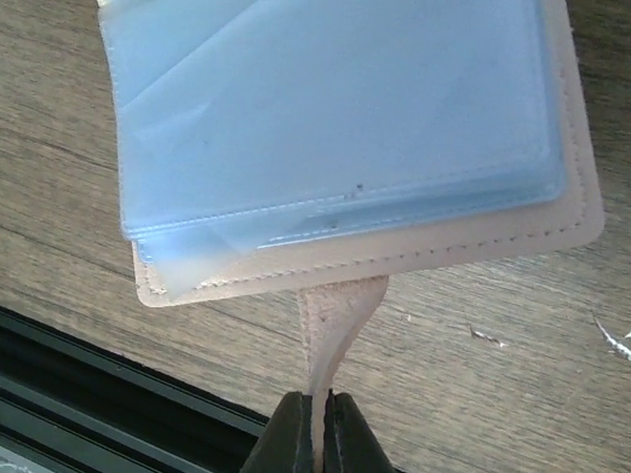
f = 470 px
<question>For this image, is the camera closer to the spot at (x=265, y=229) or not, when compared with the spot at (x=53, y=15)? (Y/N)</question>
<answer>Y.</answer>
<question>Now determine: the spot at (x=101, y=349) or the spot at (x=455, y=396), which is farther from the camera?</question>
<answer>The spot at (x=101, y=349).</answer>
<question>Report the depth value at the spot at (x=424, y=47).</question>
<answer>72 mm.</answer>
